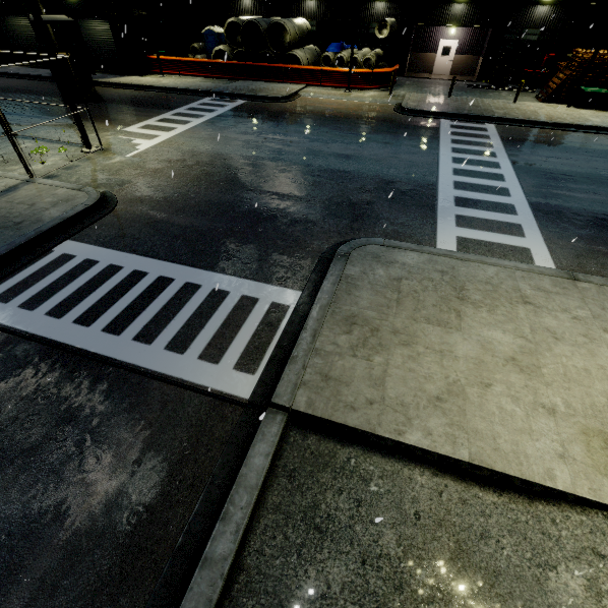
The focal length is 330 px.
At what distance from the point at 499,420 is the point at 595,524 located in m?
1.47

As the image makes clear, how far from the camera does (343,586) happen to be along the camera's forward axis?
3694mm

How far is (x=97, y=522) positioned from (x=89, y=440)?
116 centimetres

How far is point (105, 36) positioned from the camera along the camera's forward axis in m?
26.6

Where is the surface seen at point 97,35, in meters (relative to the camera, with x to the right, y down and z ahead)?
(-16.88, -21.89, 26.71)

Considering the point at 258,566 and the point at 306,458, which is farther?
the point at 306,458

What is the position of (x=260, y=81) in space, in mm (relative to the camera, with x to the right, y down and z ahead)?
(-3349, -17097, 25333)

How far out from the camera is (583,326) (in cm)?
629

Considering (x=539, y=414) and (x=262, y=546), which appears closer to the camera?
(x=262, y=546)

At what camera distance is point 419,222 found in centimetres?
979

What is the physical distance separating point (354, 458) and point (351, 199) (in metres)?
8.35

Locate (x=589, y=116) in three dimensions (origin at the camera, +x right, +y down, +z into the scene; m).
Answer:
(16.48, -10.83, 19.16)

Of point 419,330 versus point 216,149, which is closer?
point 419,330

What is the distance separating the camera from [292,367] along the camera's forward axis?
17.6 feet

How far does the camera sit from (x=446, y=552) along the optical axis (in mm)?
3958

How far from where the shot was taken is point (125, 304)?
6807 mm

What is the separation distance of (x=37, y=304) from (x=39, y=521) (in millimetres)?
4522

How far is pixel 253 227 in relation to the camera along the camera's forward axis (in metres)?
9.33

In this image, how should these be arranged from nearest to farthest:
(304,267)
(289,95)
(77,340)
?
(77,340)
(304,267)
(289,95)

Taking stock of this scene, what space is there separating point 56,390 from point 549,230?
12541mm

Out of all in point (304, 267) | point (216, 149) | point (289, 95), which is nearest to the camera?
point (304, 267)

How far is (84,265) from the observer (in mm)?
7768

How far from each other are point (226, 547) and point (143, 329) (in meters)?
4.17
